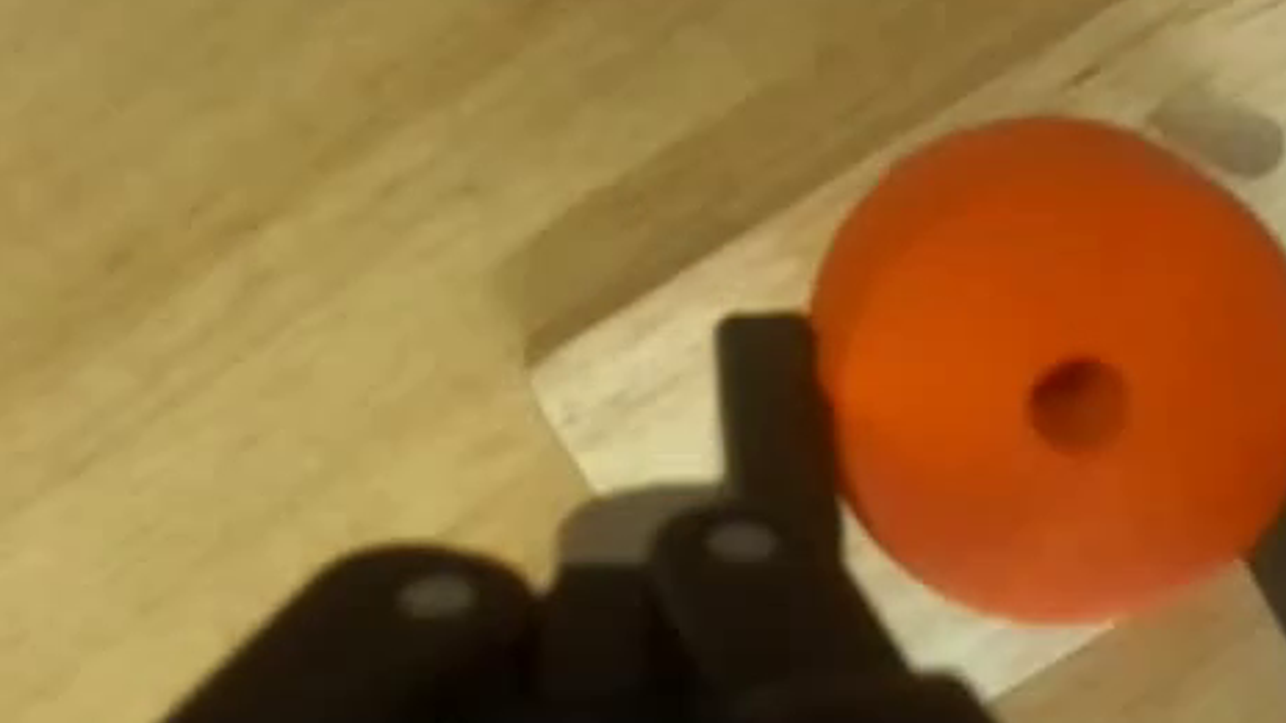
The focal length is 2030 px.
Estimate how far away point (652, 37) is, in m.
0.202
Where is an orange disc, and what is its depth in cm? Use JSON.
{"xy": [1068, 342], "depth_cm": 14.7}
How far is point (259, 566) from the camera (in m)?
0.210
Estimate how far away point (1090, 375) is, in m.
0.151
